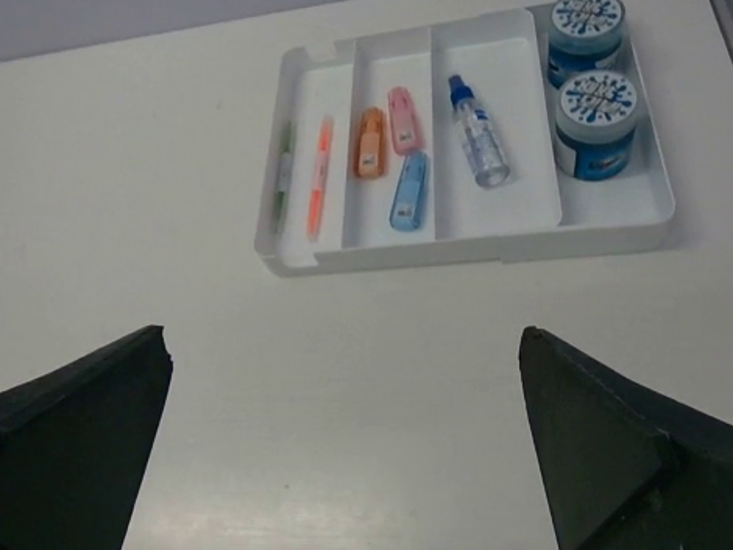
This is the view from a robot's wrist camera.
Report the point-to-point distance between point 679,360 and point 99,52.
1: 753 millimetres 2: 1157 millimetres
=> 1
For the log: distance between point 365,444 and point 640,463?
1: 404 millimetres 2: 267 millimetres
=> 1
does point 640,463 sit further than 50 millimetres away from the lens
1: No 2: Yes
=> 2
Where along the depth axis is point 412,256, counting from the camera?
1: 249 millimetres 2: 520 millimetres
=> 2
